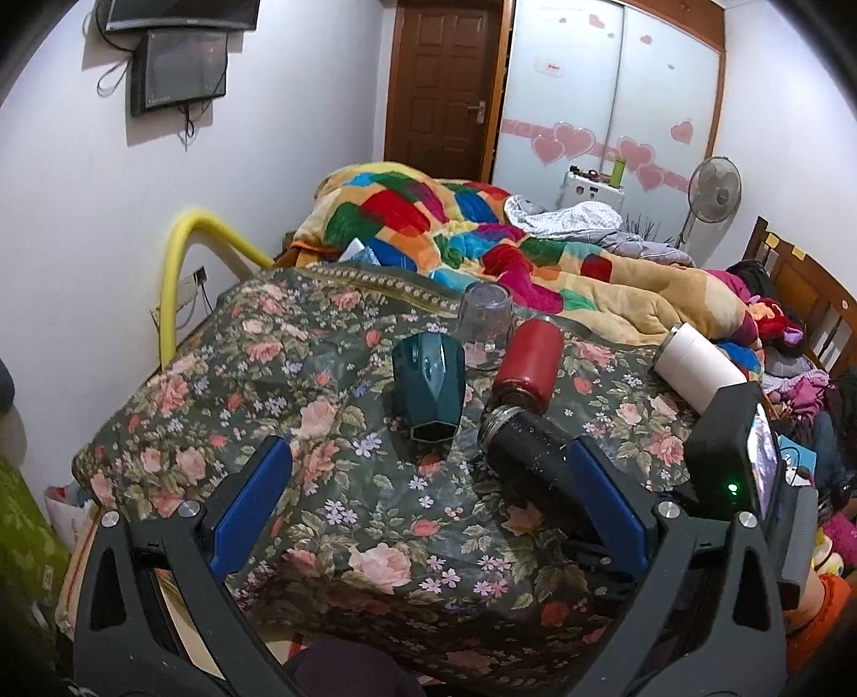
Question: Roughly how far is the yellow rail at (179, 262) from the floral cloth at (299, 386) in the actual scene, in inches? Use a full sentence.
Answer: The real-world distance between the yellow rail at (179, 262) and the floral cloth at (299, 386) is approximately 37.5 in.

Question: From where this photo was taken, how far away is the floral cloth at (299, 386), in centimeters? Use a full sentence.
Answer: From the viewpoint of this photo, the floral cloth at (299, 386) is 37.2 cm away.

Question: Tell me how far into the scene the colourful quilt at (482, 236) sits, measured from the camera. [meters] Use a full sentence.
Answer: The camera sees the colourful quilt at (482, 236) at a depth of 0.873 m.

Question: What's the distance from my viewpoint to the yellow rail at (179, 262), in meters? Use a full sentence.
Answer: The camera sees the yellow rail at (179, 262) at a depth of 0.889 m.

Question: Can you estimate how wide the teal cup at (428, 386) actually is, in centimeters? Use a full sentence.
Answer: The width across the teal cup at (428, 386) works out to 6.7 cm.

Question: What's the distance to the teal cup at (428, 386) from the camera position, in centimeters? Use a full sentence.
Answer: The teal cup at (428, 386) lies at roughly 28.3 cm from the camera.

